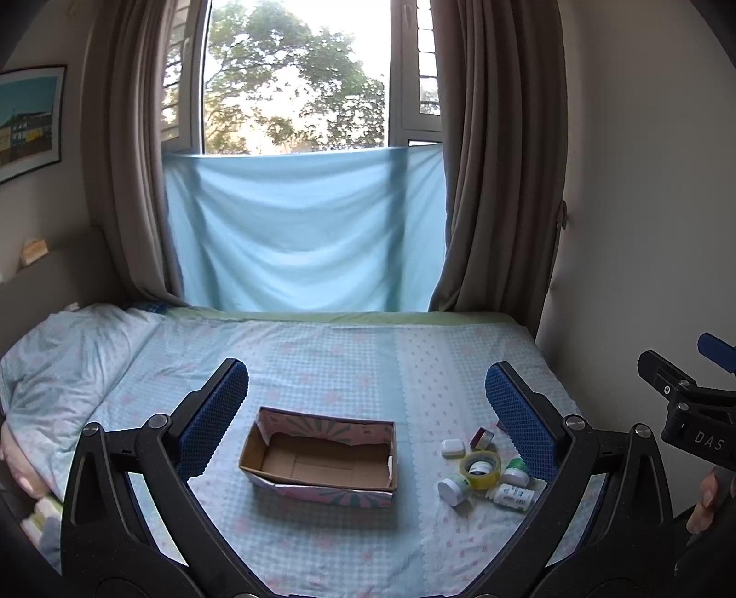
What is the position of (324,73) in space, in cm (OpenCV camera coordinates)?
(-18.0, -86.5, 93.7)

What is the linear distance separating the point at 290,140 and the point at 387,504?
1269 mm

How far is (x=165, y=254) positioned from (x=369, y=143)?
1.045m

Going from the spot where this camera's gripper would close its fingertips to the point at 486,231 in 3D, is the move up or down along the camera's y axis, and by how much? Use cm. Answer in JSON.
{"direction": "up", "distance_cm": 21.5}

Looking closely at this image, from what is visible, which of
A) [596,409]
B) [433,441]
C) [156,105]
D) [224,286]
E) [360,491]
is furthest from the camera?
[224,286]

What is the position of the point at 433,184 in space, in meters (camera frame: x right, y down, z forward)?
(0.269, -0.402, 1.103)

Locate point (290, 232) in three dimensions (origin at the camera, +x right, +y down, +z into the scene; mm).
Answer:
(-333, -215, 1186)

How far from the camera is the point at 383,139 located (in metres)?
1.074

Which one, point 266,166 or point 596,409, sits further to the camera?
point 266,166

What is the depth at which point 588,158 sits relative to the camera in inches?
27.92

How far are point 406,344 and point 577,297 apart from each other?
2.211 feet

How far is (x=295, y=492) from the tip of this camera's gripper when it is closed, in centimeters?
52.7

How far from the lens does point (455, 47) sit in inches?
27.42

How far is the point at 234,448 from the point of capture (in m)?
0.563

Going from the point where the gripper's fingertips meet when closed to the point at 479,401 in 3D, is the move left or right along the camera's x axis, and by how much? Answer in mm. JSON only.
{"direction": "right", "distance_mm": 317}

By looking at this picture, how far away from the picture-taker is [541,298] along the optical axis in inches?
40.48

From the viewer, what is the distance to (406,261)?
1.254 m

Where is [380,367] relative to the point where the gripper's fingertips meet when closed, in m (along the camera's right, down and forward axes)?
(0.038, 0.231, 0.719)

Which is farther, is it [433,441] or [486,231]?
[486,231]

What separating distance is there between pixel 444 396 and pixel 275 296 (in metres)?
0.918

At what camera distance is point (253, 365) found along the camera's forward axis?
2.758ft

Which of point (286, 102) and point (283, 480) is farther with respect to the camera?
point (286, 102)

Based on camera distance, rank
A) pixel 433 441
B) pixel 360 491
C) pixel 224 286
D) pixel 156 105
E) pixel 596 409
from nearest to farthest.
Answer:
pixel 360 491 < pixel 433 441 < pixel 596 409 < pixel 156 105 < pixel 224 286

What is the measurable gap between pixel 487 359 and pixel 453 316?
262 mm

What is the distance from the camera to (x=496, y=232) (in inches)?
38.37

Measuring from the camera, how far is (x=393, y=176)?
1.093 metres

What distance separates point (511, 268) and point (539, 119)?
613mm
